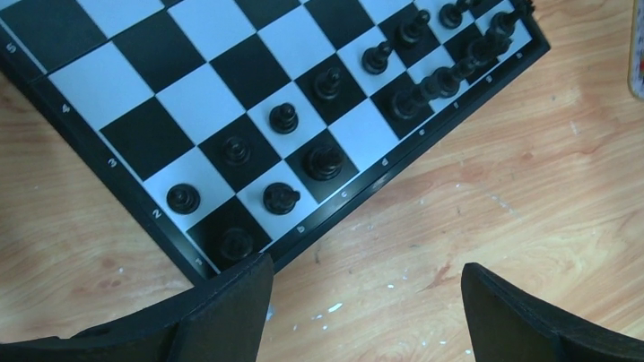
Would moving the gripper 200 millimeters in its pointing direction leave it still before the black pawn @ (375,62)?
1) No 2) Yes
1
Can you tell me the distance from the gripper's fingers to the board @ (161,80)?
1) 271 millimeters 2) 144 millimeters
2
How far do I shift left or right to line up with the black pawn @ (375,62)? Report lengths in millimeters.
right by 3 millimeters
